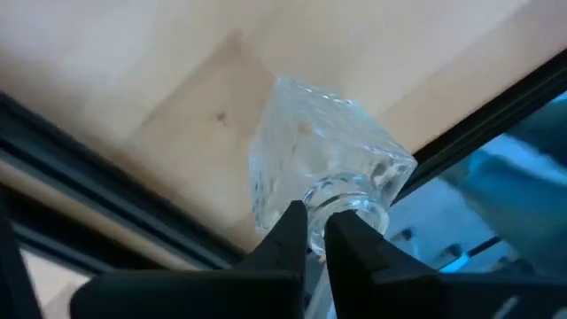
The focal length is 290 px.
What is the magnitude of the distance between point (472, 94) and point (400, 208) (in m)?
0.108

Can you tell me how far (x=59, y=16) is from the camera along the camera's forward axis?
0.450 feet

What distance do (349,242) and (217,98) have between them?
12.9cm

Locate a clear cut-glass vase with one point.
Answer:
(310, 151)

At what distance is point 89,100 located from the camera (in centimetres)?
16.1

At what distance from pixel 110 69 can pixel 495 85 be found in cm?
24.5

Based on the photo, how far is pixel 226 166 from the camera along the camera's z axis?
0.656ft

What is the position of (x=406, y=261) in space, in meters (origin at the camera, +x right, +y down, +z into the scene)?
(0.026, 0.022, 0.062)

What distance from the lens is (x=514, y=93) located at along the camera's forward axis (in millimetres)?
201

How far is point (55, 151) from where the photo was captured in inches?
6.40

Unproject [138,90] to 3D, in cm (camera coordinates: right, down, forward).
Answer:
(-8.4, -4.1, 16.2)

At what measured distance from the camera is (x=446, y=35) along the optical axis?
0.563 feet

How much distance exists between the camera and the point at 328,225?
0.292 feet

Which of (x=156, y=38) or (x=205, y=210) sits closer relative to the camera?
(x=156, y=38)

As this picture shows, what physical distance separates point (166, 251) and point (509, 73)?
28.2 cm

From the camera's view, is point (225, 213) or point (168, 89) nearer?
point (168, 89)

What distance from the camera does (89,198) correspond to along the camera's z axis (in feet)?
0.585
